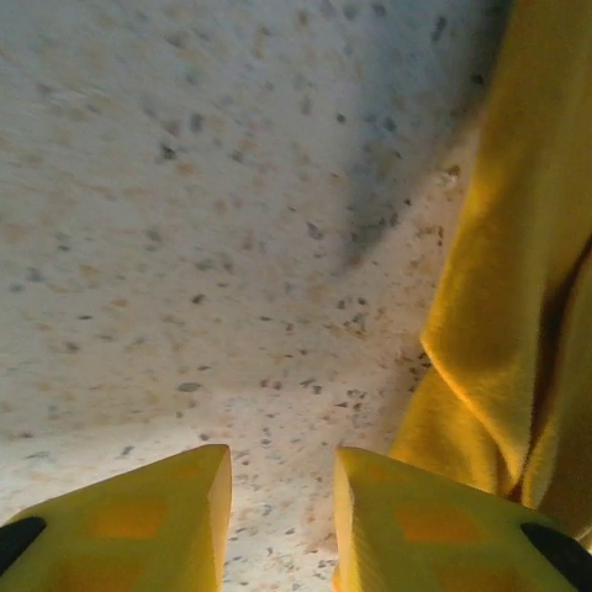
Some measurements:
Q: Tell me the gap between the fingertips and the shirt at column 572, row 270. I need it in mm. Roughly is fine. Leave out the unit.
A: 80
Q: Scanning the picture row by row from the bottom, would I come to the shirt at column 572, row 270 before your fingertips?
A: no
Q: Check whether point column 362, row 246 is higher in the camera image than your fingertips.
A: yes
